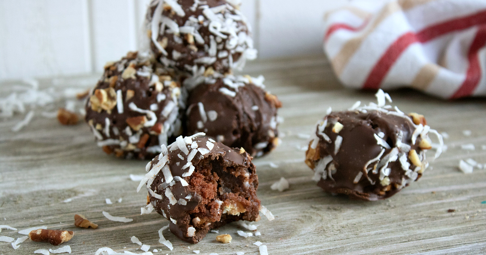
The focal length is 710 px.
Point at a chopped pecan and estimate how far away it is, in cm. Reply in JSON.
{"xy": [50, 236], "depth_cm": 20.2}
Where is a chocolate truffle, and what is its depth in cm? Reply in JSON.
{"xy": [369, 150], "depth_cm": 21.4}
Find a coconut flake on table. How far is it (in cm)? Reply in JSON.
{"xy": [116, 218], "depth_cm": 21.5}
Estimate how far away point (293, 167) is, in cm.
25.1
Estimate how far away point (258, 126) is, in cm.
24.4
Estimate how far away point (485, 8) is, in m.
0.32
